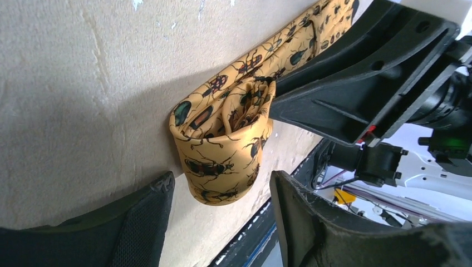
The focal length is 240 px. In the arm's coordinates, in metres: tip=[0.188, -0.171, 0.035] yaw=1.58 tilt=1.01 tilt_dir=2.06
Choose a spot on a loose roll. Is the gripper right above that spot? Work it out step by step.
Loose roll: pixel (222, 150)
Going straight down, the gripper lands at: (227, 176)
Error right in the image ≈ -0.012 m
Error up in the image ≈ 0.025 m
Image right, in the arm's axes = (cos(yaw), sin(yaw)) = (cos(1.58), sin(1.58)) = (-0.009, 1.000)
Image up, in the arm's axes = (-sin(yaw), cos(yaw)) = (-1.000, -0.009)
Move = error right · image right + error up · image up = -0.012 · (-0.009, 1.000) + 0.025 · (-1.000, -0.009) = (-0.025, -0.012) m
Target = tip + move = (0.188, -0.171) + (-0.025, -0.012) = (0.163, -0.183) m
Length of the move = √((-0.025)² + (-0.012)²) = 0.028 m
Lined up (within 0.02 m)? 0.028 ≥ 0.02, so no
